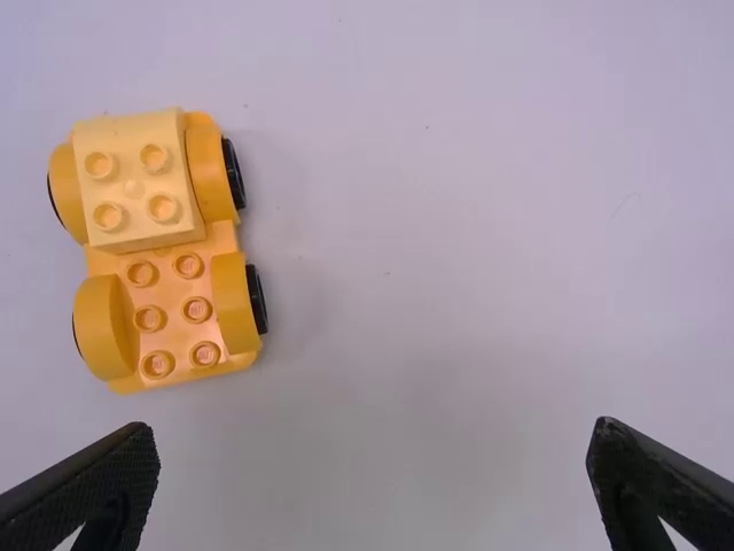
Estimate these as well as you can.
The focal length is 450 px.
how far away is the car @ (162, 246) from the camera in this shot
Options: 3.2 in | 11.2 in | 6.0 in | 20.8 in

6.0 in

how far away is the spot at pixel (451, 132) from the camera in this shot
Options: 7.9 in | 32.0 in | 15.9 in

7.9 in

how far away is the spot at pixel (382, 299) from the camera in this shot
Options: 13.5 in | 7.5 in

7.5 in

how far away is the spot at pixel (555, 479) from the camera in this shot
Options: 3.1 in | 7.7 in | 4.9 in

7.7 in

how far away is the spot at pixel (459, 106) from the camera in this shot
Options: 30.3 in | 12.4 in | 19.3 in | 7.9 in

7.9 in

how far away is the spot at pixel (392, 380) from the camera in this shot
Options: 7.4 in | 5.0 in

7.4 in

